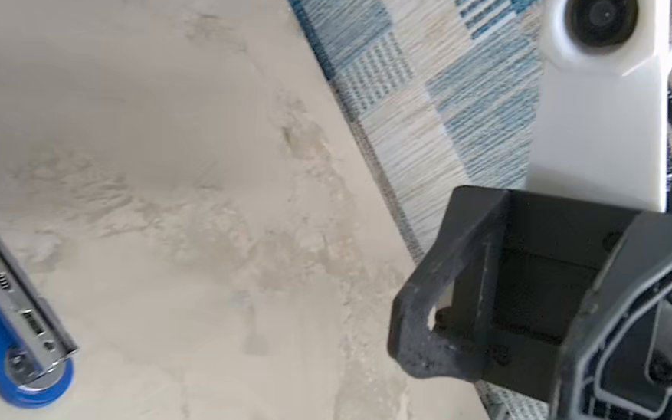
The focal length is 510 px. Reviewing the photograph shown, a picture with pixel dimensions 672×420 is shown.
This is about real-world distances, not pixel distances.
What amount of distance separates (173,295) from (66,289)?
7.1 centimetres

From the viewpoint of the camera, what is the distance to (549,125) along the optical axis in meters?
0.174

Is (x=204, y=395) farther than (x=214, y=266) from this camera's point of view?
No

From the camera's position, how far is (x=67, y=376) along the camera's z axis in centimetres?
30.7

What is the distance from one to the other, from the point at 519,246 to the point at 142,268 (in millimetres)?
287

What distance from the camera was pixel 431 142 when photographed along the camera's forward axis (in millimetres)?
717

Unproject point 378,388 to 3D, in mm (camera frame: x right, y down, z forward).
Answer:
(43, 171, 514)

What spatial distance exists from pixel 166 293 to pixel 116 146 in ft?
0.362

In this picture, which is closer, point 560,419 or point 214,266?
point 560,419

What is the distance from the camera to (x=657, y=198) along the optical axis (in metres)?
0.156

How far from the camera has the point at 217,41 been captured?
0.566 metres

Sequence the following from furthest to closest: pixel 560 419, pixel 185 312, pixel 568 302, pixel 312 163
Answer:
pixel 312 163 → pixel 185 312 → pixel 568 302 → pixel 560 419

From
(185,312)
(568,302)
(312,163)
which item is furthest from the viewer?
(312,163)

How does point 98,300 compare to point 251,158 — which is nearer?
point 98,300

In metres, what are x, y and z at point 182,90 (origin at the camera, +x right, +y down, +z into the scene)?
(-0.133, -0.098, 0.498)

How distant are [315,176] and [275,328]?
0.198 metres

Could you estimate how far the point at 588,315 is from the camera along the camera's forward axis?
107 millimetres

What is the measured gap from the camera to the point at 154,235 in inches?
15.89

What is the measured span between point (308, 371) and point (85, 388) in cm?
18.6

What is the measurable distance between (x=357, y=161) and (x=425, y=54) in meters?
0.166

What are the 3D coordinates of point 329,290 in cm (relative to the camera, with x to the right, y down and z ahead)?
(-0.6, 7.7, 52.5)

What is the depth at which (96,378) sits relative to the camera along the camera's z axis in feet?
1.069

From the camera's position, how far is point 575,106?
167mm
